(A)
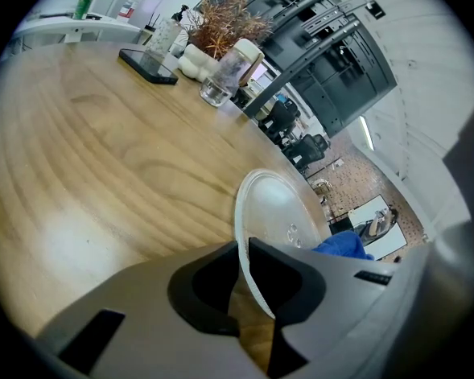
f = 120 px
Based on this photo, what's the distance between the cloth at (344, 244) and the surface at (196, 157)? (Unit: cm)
30.0
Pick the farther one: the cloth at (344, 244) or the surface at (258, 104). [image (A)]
surface at (258, 104)
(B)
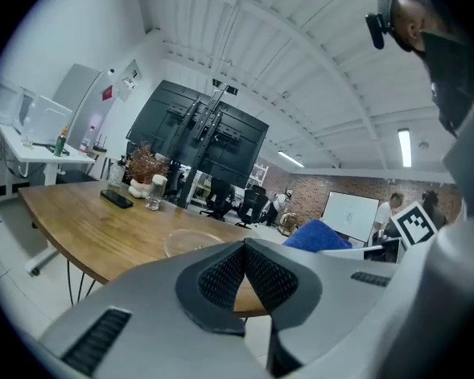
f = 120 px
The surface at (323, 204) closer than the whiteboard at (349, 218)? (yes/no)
No
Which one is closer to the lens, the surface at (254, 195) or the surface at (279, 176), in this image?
surface at (254, 195)
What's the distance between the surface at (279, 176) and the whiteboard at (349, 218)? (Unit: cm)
311.1
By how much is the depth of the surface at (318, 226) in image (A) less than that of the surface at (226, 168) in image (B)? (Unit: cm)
67.3
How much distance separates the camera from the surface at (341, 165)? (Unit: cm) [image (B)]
333.7
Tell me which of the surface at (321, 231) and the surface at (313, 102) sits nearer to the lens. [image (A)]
surface at (321, 231)
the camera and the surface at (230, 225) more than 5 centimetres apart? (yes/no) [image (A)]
Yes
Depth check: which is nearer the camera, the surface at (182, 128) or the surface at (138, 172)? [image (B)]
surface at (138, 172)
